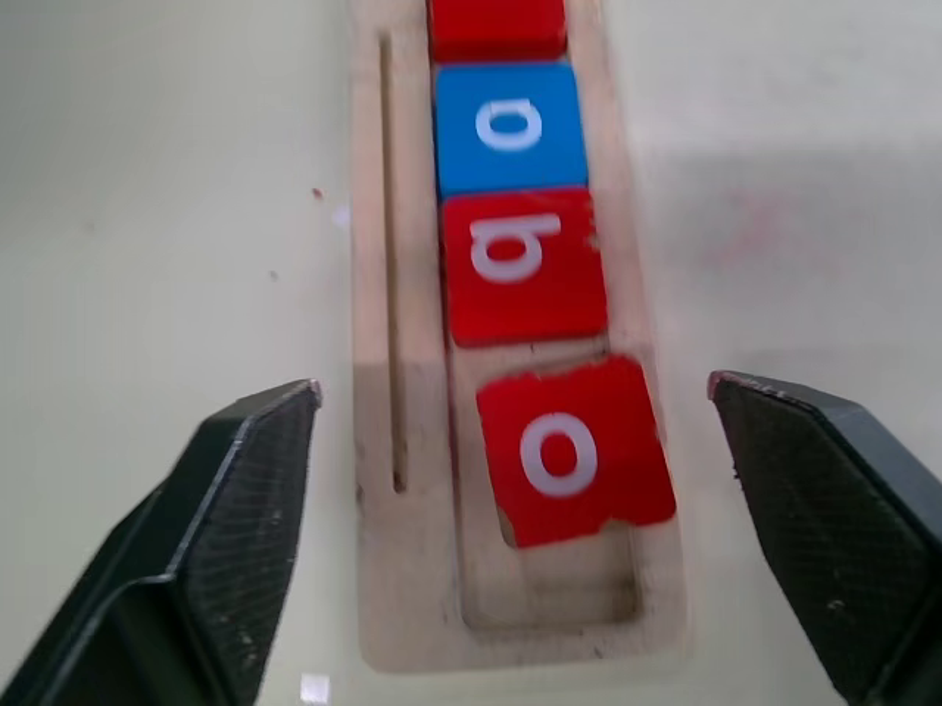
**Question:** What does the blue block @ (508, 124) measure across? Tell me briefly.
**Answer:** The blue block @ (508, 124) has a width of 30 millimeters.

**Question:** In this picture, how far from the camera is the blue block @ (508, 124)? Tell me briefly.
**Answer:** The scene depth at the blue block @ (508, 124) is 119 millimeters.

